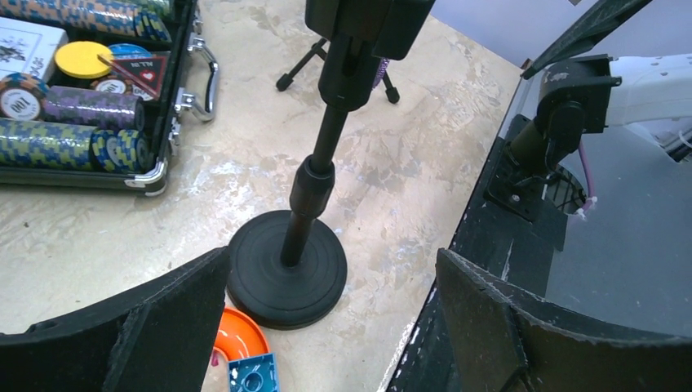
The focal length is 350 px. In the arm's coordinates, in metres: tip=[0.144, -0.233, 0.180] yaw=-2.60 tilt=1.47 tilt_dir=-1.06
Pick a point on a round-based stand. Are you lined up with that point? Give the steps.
Round-based stand: at (287, 270)
Going straight down, the gripper lands at: (286, 349)
Error right in the picture ≈ -0.007 m
Error up in the picture ≈ 0.060 m
Picture right, in the arm's axes = (cos(yaw), sin(yaw)) = (cos(-2.60), sin(-2.60)) = (-0.857, -0.516)
Picture up, in the arm's axes = (-sin(yaw), cos(yaw)) = (0.516, -0.857)
Move = error right × picture right + error up × picture up = -0.007 × (-0.857, -0.516) + 0.060 × (0.516, -0.857) = (0.037, -0.048) m
Target = tip + move = (0.144, -0.233) + (0.037, -0.048) = (0.181, -0.281) m
Length of the move = √(0.037² + (-0.048)²) = 0.061 m
Lined up (within 0.02 m)? 0.061 ≥ 0.02, so no
